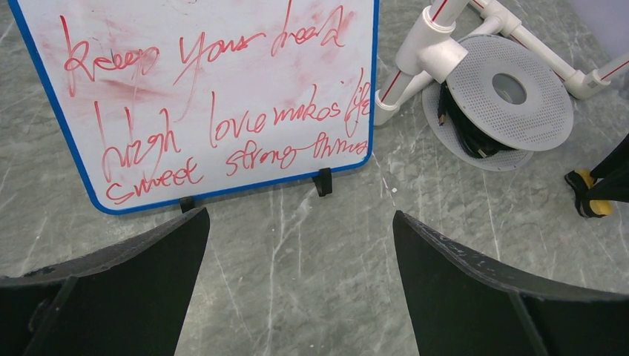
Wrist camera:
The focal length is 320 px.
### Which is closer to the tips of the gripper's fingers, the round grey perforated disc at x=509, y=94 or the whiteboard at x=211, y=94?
the whiteboard

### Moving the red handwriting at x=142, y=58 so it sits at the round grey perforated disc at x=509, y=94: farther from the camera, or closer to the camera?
farther

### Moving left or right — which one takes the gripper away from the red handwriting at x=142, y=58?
right

